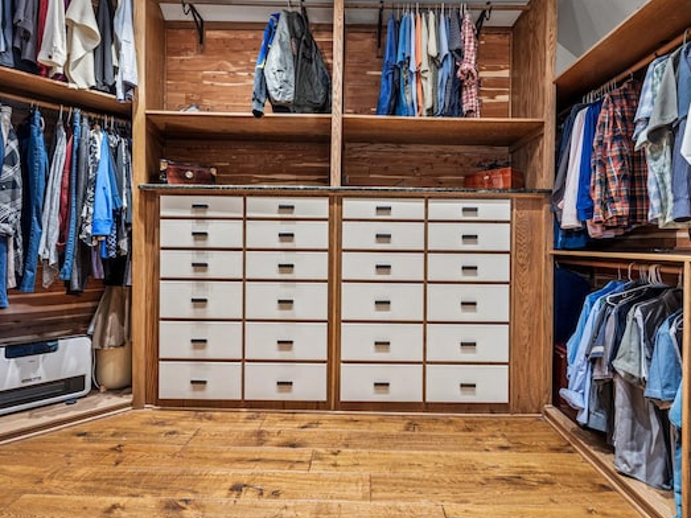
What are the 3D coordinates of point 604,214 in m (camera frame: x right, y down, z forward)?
(1.21, -0.21, 2.04)

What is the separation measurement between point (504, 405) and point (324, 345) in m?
1.09

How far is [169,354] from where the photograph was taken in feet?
8.34

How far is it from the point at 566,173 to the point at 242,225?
1.83 m

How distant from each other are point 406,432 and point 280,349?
83cm

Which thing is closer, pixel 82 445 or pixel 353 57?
pixel 82 445

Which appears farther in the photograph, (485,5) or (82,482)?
(485,5)

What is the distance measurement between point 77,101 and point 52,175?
21.0 inches

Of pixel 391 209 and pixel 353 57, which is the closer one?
pixel 391 209

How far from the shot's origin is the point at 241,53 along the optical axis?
310cm

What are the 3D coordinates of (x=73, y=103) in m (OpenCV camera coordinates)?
(-1.61, -0.92, 2.60)

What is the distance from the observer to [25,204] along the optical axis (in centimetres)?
227

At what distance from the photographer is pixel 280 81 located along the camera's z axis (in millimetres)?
2545

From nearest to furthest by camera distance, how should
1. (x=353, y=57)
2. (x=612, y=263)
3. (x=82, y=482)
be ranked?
(x=82, y=482) → (x=612, y=263) → (x=353, y=57)

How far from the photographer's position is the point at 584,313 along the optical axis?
2.11 meters

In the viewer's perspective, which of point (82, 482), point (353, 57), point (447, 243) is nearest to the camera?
point (82, 482)

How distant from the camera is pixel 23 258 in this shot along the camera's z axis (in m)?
2.25

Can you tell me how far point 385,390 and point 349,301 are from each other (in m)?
0.55

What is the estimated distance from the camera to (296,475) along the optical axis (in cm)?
186

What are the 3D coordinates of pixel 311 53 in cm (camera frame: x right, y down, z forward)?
(-21, -128, 272)

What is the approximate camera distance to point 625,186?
76.9 inches

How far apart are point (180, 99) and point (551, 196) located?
8.35ft

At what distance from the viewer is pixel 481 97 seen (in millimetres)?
3102
